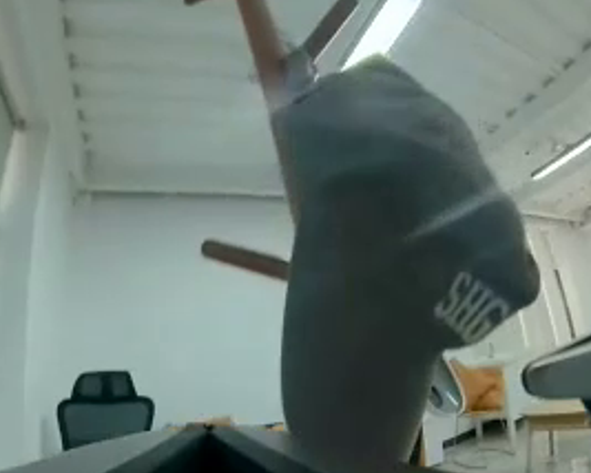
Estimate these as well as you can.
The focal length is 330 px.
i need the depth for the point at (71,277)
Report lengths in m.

2.16 meters

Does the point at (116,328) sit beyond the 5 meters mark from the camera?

Nope

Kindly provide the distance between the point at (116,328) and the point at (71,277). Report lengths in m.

0.55 meters

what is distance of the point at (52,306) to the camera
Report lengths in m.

1.60 meters

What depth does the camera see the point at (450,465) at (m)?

2.53 meters

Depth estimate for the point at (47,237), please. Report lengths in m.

1.60 meters

